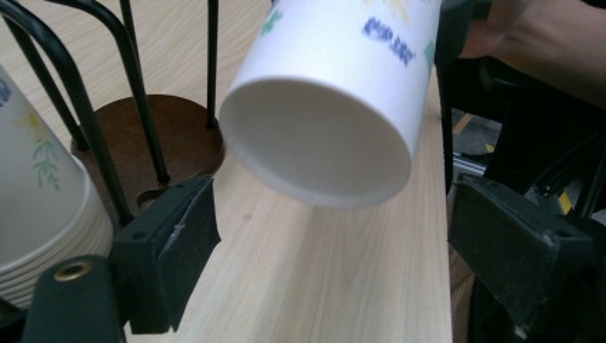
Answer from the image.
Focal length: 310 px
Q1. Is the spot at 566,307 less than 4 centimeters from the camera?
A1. no

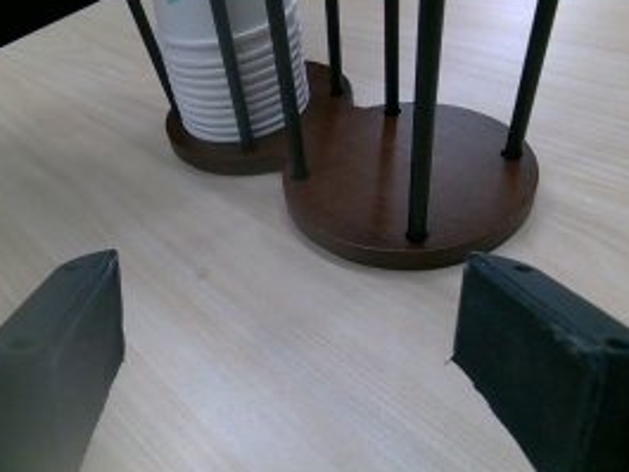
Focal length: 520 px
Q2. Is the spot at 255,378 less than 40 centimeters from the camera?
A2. yes

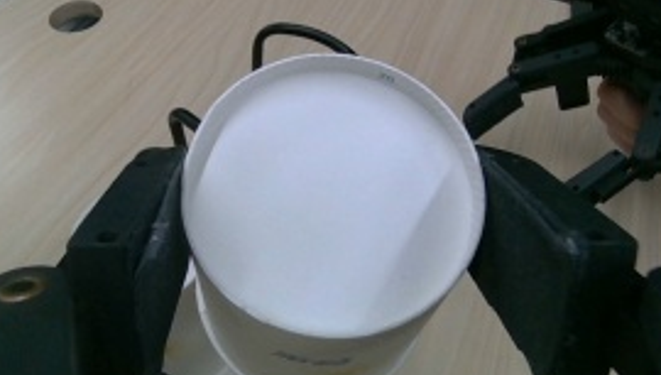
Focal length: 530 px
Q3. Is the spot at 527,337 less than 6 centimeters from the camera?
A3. no

